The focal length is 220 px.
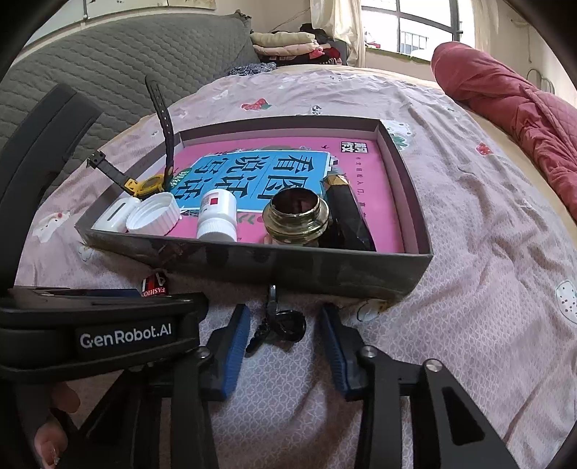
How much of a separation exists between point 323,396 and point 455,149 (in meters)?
0.347

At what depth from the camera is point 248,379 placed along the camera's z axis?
9.7 centimetres

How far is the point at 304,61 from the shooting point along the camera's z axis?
1.390 metres

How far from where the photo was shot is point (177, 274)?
0.145 m

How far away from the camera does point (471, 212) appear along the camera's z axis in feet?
0.530

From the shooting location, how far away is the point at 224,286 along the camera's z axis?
13.4 cm

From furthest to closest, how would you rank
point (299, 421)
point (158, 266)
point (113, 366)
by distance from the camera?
point (158, 266)
point (299, 421)
point (113, 366)

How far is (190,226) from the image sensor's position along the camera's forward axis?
0.545ft

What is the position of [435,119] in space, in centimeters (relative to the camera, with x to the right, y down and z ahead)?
(30.7, -24.9, 34.9)

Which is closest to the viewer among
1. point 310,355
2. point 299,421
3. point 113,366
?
point 113,366

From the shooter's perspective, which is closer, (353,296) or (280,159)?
(353,296)

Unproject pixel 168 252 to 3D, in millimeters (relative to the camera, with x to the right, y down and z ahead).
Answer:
(-76, 10, 126)

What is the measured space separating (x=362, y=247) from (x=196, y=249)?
8.8cm

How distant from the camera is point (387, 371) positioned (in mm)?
61

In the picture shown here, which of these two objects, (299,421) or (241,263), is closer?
(299,421)

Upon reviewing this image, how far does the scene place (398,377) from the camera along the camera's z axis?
58 mm

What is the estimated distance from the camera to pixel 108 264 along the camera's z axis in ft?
0.501

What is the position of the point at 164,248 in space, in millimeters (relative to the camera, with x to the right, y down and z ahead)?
(-77, 8, 123)

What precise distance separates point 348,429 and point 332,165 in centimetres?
21.4

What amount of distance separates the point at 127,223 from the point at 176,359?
14.6 centimetres

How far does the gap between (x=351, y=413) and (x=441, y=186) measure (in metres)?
0.216

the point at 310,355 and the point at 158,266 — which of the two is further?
the point at 158,266

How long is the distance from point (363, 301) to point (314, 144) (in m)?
0.205
